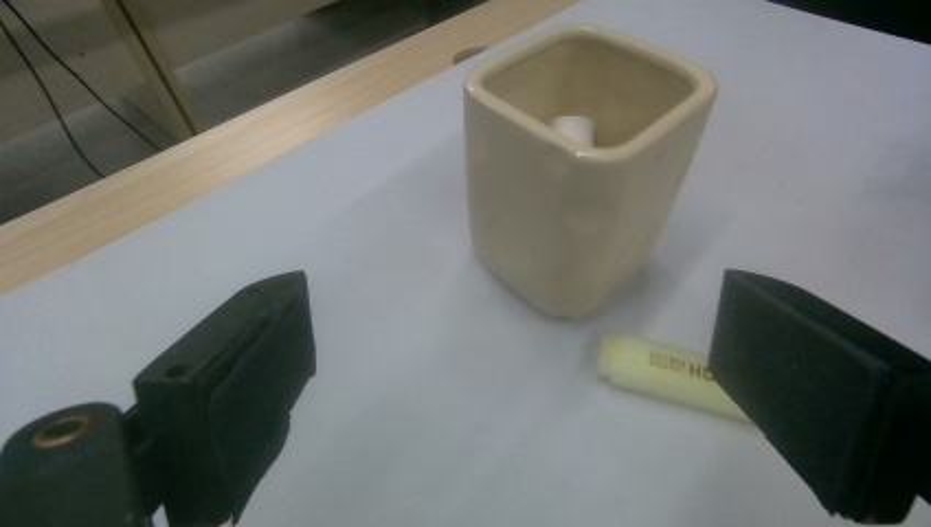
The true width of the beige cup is 0.097 m.
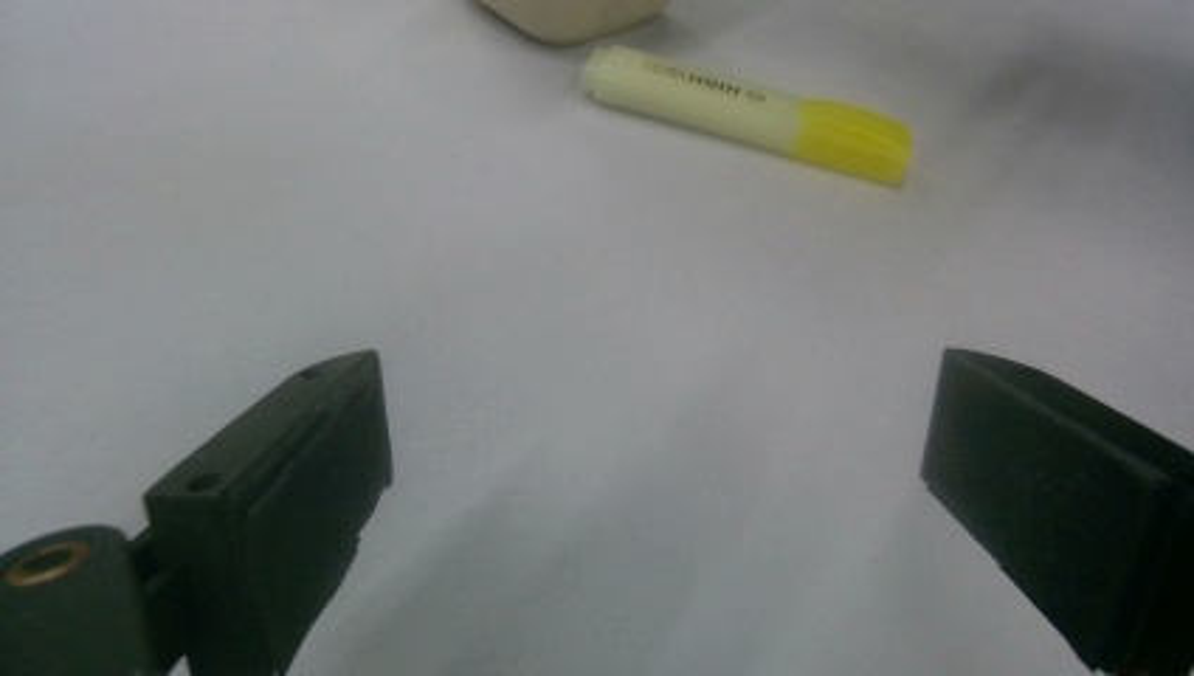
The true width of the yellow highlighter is 0.020 m.
